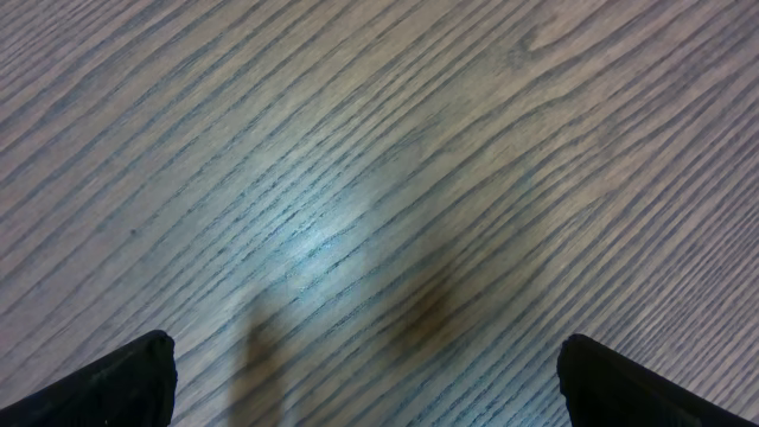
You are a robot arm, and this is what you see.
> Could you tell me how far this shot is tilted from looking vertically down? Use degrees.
8°
